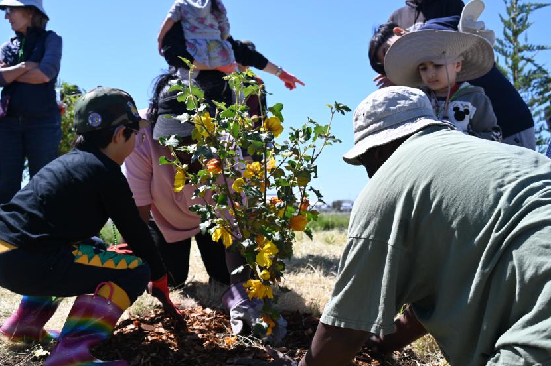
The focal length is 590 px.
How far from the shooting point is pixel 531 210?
68.5 inches

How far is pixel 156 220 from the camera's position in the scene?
4.31 meters

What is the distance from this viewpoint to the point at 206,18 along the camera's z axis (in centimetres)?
414

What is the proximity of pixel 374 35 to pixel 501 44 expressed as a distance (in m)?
5.84

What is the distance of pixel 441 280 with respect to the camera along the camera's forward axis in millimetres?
1885

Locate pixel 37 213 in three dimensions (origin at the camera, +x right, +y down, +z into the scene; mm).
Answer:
(-1119, 142, 2778)

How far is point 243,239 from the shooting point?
2709mm

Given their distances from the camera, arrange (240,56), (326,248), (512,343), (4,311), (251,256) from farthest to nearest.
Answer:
(326,248) → (240,56) → (4,311) → (251,256) → (512,343)

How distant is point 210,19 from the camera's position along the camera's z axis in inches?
164

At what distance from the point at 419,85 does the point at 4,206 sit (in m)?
2.43

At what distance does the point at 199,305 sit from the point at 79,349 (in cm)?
111

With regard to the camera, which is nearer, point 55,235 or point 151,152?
point 55,235

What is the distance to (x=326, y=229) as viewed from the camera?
8.62 metres

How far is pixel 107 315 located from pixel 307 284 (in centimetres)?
179

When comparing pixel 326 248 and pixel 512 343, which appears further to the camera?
pixel 326 248

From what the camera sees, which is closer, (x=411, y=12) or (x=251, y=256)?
(x=251, y=256)

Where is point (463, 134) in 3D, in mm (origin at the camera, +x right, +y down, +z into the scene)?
(654, -170, 2067)

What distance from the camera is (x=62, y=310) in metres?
3.82

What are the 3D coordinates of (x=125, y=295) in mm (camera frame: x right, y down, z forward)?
(-719, 537, 2840)

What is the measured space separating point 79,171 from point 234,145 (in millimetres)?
813

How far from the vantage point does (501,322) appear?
5.85ft

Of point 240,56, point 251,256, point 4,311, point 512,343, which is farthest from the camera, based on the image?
point 240,56

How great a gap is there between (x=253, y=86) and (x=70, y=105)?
22.5 ft
